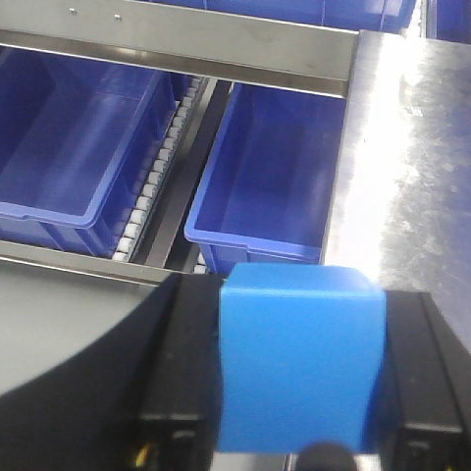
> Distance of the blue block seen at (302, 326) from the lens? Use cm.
9.4cm.
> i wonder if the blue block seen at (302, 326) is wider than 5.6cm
No.
